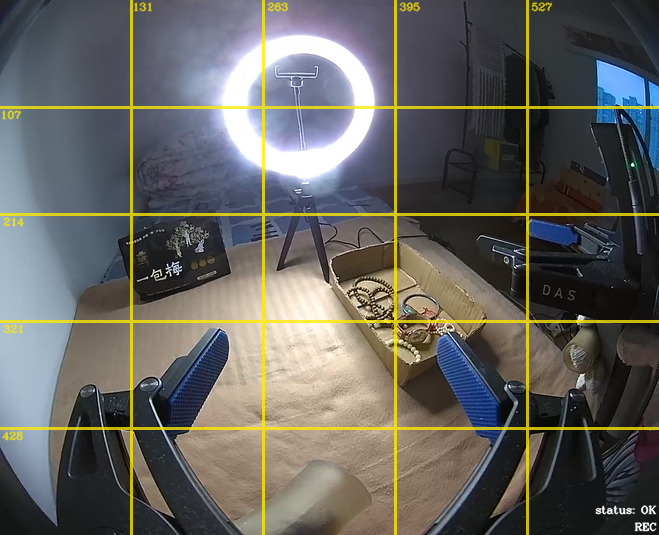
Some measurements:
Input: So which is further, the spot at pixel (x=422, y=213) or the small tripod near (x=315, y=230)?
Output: spot at pixel (x=422, y=213)
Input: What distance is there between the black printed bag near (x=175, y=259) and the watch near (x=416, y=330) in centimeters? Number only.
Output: 48.0
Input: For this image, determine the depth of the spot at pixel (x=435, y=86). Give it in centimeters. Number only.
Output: 151.9
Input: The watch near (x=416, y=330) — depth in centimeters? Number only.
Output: 35.1
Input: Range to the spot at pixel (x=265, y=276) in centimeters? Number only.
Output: 53.3
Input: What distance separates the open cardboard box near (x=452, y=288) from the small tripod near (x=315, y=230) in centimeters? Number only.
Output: 28.1
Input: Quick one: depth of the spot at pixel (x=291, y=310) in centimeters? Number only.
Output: 44.9
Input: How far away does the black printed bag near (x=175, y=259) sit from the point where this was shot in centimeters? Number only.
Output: 46.5
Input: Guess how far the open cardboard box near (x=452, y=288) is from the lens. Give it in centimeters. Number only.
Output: 40.2
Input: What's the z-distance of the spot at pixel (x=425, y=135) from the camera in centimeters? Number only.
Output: 178.0
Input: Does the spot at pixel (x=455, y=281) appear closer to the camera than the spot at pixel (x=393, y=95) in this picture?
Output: Yes
